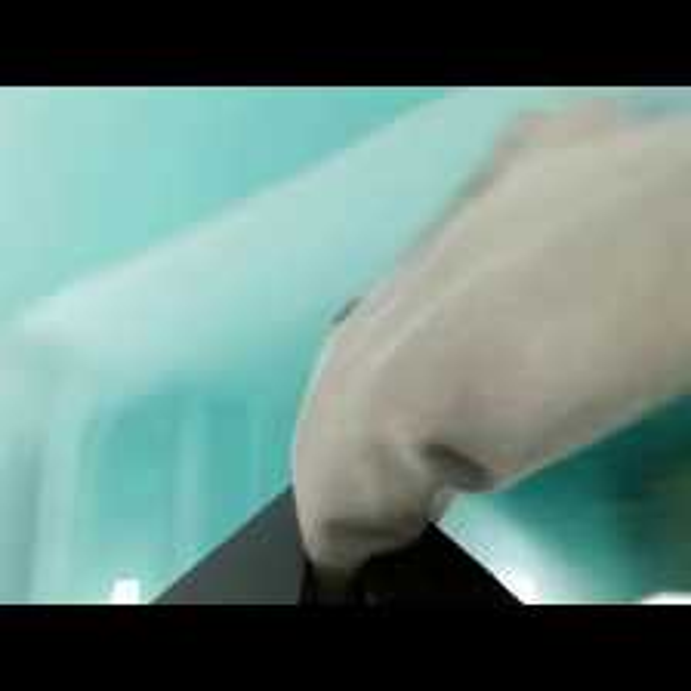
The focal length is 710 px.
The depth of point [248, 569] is 11.4 cm.
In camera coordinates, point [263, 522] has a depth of 13.5 cm.
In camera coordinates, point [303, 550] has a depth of 12.6 cm.
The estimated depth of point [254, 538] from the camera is 12.7 cm.
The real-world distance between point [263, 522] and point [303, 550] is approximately 1.2 cm.
